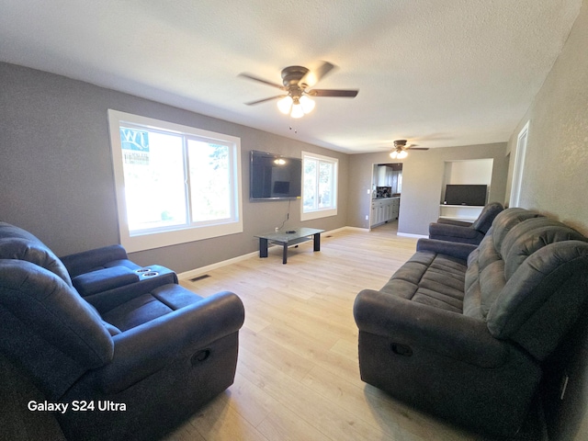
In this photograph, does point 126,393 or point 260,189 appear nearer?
point 126,393

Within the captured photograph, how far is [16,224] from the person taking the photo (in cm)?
205

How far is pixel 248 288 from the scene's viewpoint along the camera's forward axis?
9.77 feet

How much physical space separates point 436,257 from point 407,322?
1.73m

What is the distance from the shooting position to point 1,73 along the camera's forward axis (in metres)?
1.93

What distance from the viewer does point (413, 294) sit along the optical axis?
5.74 ft

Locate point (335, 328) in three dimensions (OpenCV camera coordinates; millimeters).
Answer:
(389, 1004, 2164)

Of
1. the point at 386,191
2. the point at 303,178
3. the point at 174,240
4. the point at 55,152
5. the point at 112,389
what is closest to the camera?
the point at 112,389

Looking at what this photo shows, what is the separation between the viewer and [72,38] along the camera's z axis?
1.64m

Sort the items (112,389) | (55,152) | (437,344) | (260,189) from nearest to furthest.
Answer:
(112,389) < (437,344) < (55,152) < (260,189)

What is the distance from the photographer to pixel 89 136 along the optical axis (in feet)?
7.90

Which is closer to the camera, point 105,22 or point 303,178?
point 105,22

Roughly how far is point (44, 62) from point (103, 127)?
634 mm

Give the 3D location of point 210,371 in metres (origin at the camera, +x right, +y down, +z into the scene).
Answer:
(-0.47, 0.85, 1.31)

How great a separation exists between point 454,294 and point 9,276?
239cm

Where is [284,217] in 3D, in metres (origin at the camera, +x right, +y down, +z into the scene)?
(-0.20, -0.07, 4.94)

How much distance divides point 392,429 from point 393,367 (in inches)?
12.1

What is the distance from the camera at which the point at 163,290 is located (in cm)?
181

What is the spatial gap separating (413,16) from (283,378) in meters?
2.46

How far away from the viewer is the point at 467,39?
1.62m

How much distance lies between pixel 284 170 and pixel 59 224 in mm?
3331

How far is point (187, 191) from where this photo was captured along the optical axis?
11.0ft
